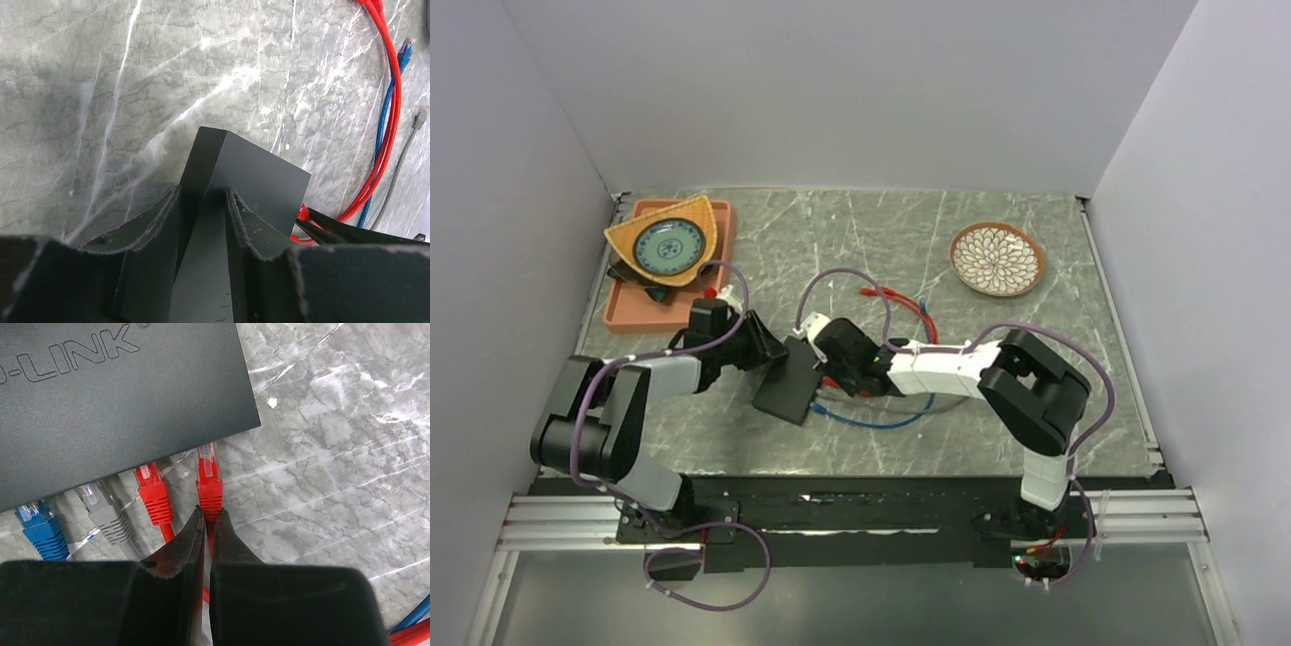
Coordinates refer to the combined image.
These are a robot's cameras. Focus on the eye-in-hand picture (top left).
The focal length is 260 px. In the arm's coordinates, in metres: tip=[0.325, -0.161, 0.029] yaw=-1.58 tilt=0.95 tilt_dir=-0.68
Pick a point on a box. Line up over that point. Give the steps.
Box: at (258, 181)
Where the gripper would land: (203, 194)
Error right in the picture ~ 0.037 m
Error up in the picture ~ 0.003 m
Picture right, in the arm's axes = (cos(yaw), sin(yaw)) = (cos(-1.58), sin(-1.58)) = (-0.009, -1.000)
Picture up, in the arm's axes = (-sin(yaw), cos(yaw)) = (1.000, -0.009)
Move = error right * picture right + error up * picture up = 0.037 * (-0.009, -1.000) + 0.003 * (1.000, -0.009) = (0.003, -0.037) m
New position = tip + move = (0.325, -0.161) + (0.003, -0.037) = (0.328, -0.198) m
Distance to move = sqrt(0.003**2 + (-0.037)**2) = 0.037 m
Already lined up (within 0.02 m)? 0.037 >= 0.02, so no
